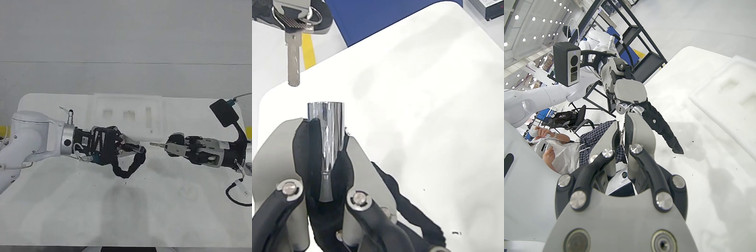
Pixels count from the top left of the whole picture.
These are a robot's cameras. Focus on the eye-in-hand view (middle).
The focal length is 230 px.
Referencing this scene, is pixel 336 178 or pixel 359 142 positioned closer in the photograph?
pixel 336 178

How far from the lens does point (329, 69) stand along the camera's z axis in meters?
0.625

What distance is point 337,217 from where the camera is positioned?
0.109 m

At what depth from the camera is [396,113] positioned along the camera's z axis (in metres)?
0.492

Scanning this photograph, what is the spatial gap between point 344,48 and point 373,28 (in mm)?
465

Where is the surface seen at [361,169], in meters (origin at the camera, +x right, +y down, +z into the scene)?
(-0.007, 0.020, 0.103)

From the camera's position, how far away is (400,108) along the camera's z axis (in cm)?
49.4

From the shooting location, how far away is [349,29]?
1.169 meters

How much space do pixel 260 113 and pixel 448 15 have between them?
0.553 metres

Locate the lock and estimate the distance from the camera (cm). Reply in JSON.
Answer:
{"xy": [327, 145], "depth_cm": 11.2}

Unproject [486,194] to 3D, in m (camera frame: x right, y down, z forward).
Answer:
(0.160, 0.103, 0.367)

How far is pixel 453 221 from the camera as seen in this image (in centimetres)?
35.8

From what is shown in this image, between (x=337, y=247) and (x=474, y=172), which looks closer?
(x=337, y=247)

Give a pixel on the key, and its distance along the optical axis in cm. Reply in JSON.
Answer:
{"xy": [293, 60], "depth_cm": 13.1}

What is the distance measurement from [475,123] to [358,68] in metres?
0.301

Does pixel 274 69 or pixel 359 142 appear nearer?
pixel 359 142

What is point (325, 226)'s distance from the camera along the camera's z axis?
0.351ft

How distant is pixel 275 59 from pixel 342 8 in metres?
1.051

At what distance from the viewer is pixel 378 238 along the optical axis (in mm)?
76
